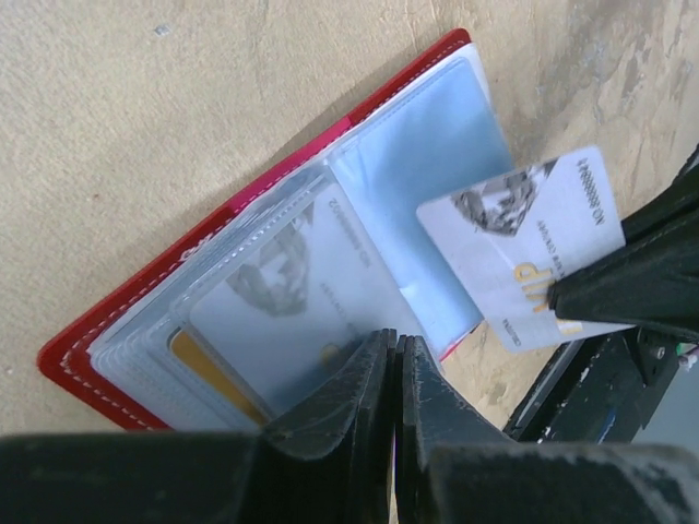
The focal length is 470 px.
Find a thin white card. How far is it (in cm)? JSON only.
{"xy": [522, 228], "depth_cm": 14.5}
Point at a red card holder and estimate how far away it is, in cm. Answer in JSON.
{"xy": [62, 360], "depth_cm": 11.1}
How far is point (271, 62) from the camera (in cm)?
13.0
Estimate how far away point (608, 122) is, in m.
0.251
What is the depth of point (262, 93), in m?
0.130
